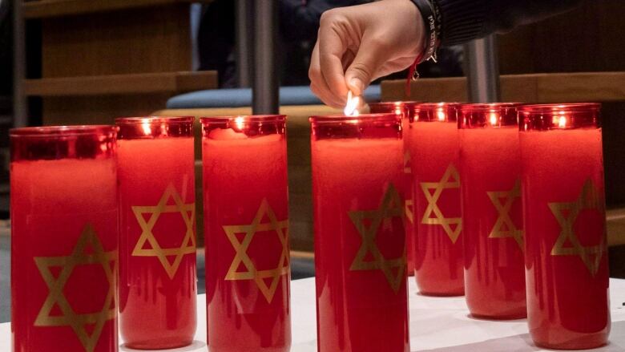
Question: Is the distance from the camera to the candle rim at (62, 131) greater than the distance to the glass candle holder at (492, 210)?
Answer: no

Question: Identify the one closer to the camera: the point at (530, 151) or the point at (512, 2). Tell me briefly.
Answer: The point at (530, 151), I think.

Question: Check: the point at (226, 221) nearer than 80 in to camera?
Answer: yes

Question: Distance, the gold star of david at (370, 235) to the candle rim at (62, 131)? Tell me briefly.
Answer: About 9.0 in apart.

